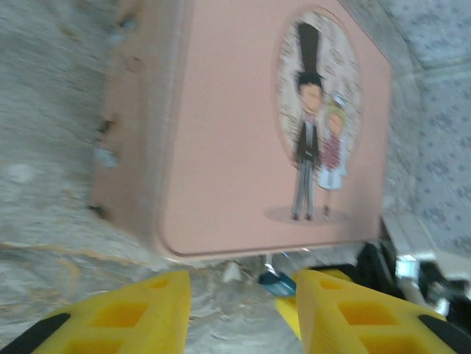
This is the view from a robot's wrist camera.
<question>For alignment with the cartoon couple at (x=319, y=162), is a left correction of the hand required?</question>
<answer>no</answer>
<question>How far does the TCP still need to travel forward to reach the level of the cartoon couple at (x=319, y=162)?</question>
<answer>0.108 m</answer>
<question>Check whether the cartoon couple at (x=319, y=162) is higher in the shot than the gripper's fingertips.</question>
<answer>yes</answer>
